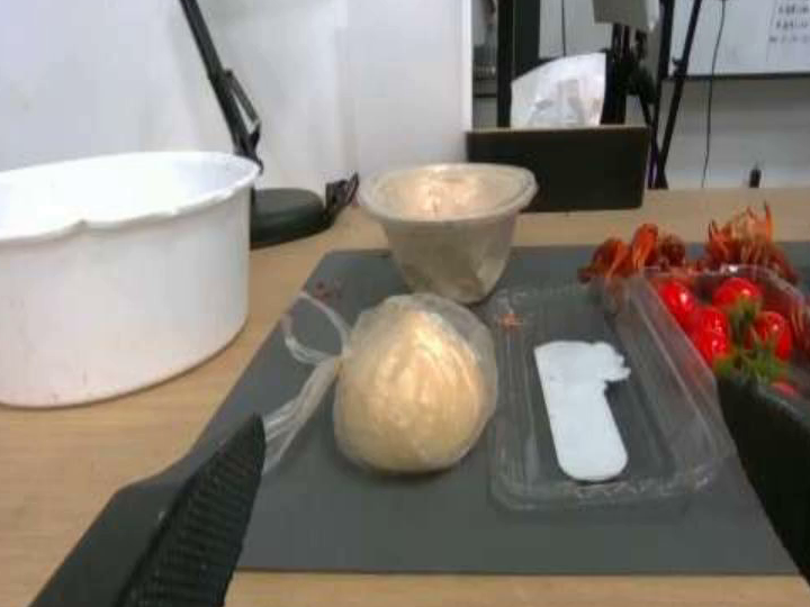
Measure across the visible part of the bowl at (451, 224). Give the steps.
Actual span ≈ 12.2 cm
Endpoints: (360, 200), (512, 241)
Apparent span = √((512 - 360)² + (241 - 200)²) = 157 px
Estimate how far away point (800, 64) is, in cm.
231.9
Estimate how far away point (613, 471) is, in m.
0.27
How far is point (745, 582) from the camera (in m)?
0.22
